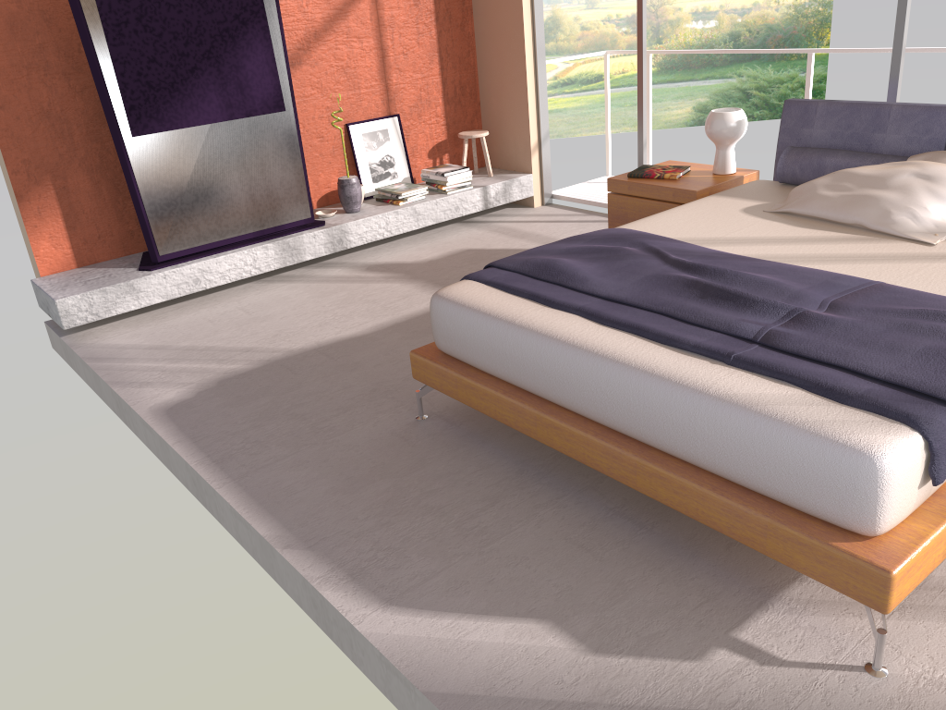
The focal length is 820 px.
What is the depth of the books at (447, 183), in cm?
616.5
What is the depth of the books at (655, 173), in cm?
468.5
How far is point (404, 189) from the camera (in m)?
5.96
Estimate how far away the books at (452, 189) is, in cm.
619.2
